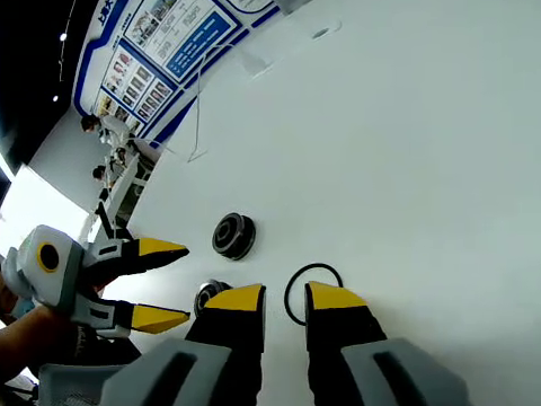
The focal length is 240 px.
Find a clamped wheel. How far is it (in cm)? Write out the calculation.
Location: (233, 236)
Endpoints: (224, 256), (244, 215)
Size in pixels = √((244 - 224)² + (256 - 215)²) = 46 px
Physical size ≈ 4.0 cm
Depth = focal length × physical size / size in pixels = 240 × 4.0 / 46 = 20.9 cm
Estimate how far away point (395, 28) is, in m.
0.262
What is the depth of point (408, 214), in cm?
12.8
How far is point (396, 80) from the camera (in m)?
0.204
